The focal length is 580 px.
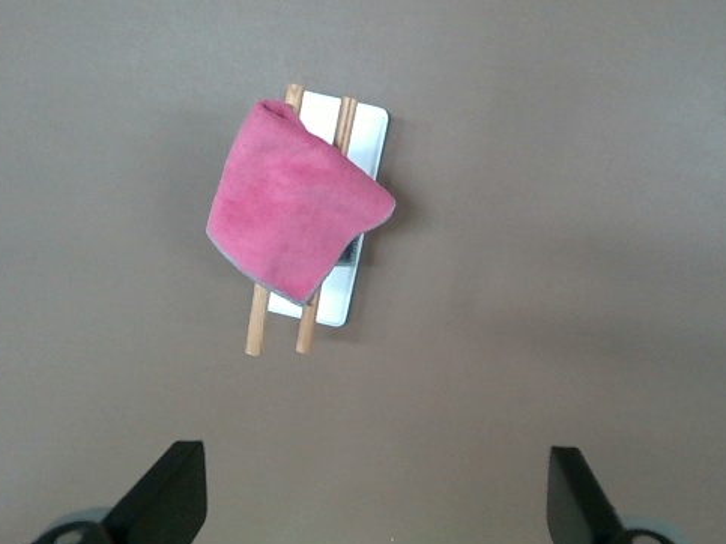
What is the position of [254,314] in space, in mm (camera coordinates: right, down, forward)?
(-95, 38, 527)

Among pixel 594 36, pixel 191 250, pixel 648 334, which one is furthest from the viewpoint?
pixel 191 250

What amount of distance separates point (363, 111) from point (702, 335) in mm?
434

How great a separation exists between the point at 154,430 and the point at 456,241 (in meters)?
0.421

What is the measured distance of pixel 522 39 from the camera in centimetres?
56.2

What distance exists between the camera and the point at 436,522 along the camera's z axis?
27.12 inches

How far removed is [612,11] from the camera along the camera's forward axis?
54.4cm

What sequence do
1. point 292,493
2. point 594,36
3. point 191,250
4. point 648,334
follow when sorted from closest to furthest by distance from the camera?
point 594,36 → point 648,334 → point 191,250 → point 292,493

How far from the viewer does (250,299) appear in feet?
2.175

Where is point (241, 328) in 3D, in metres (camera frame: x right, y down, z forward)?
(-0.135, 0.063, 0.671)

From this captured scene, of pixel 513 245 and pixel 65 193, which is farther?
pixel 65 193

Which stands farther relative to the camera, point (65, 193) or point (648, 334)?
point (65, 193)

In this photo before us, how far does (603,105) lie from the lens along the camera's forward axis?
0.564m

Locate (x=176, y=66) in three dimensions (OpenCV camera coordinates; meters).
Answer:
(-0.193, -0.214, 0.618)

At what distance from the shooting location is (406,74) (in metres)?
0.586

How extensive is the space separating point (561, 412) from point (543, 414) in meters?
0.020

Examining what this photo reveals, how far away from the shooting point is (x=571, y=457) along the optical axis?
140mm

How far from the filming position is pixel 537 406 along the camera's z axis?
2.102ft

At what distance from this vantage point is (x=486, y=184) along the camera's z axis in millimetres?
598

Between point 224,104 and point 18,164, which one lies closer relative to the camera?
point 224,104

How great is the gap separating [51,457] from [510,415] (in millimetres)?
552

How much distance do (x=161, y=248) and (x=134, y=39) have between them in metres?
0.220

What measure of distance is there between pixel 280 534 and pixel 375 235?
38.6 cm
